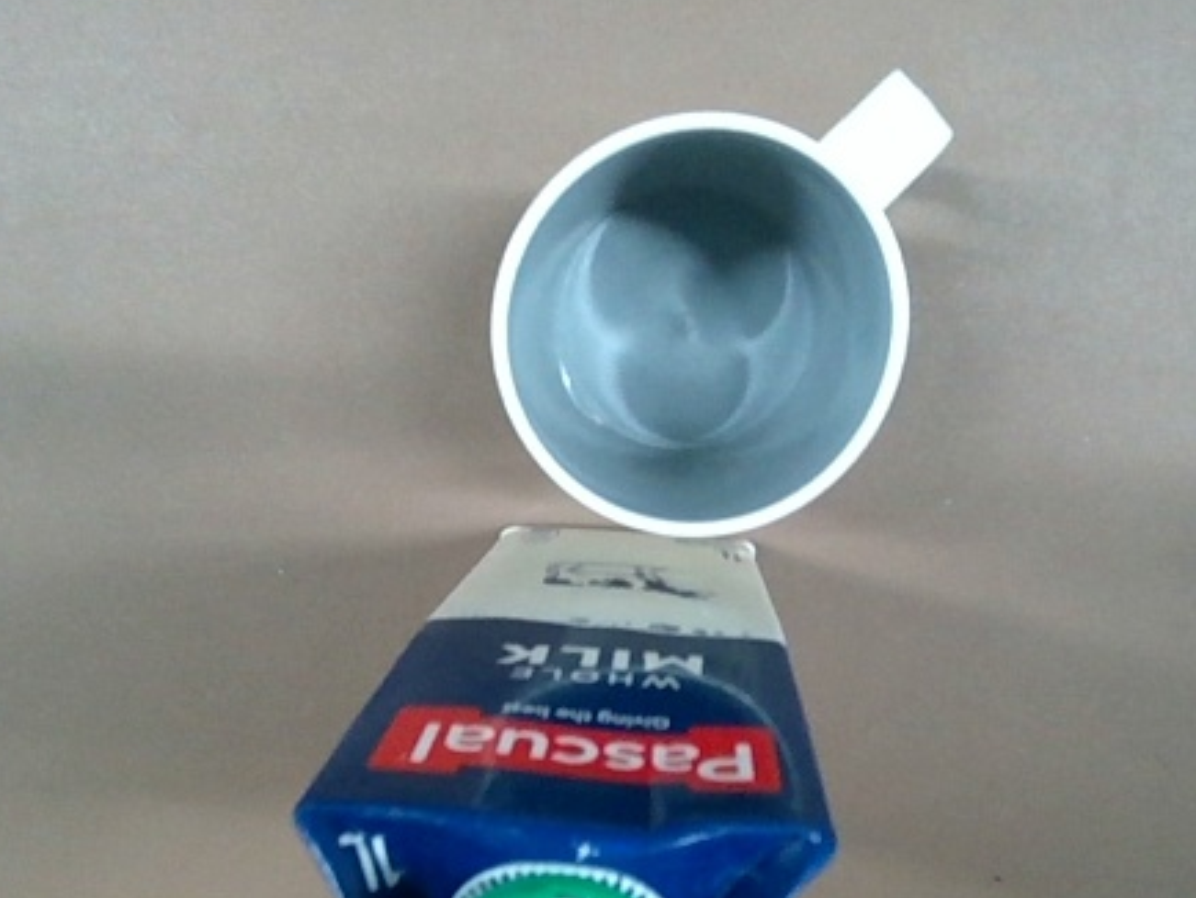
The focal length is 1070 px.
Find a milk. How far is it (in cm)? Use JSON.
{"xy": [569, 767], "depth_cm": 14.7}
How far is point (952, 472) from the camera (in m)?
0.31
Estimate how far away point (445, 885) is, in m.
0.14
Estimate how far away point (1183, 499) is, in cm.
30.7
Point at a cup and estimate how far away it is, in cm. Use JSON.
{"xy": [704, 323], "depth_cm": 29.3}
